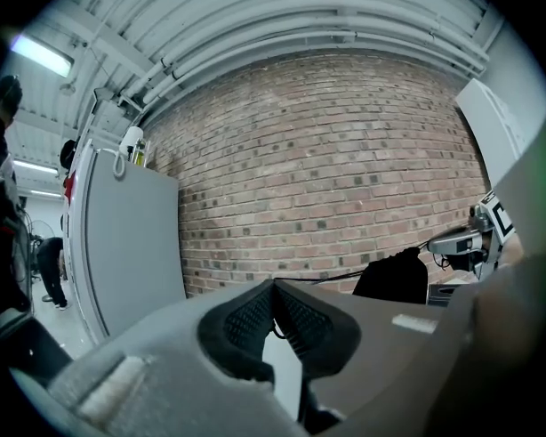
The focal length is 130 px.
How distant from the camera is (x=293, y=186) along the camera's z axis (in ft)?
1.999

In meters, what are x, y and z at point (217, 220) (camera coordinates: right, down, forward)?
(-0.305, 0.010, 0.703)

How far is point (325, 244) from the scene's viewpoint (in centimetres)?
56.8

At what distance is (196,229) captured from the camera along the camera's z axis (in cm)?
73.8

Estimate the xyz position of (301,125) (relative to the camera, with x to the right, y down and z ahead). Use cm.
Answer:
(14.8, -48.7, 60.9)

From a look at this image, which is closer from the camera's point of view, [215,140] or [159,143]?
[215,140]

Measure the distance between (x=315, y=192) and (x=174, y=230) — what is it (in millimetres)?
783

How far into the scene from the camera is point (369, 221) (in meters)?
0.522

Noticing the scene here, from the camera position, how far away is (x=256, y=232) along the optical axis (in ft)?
2.118

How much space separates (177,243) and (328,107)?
115.0 centimetres

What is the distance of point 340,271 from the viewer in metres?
0.545

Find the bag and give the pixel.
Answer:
(393,276)

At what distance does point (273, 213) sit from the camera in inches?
24.75

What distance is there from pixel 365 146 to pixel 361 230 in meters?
0.406

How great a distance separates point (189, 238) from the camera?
0.751 m

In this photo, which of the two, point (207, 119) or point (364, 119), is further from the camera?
point (207, 119)

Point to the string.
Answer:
(340, 278)

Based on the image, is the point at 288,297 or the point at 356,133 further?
the point at 356,133

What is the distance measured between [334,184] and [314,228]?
21.8 centimetres
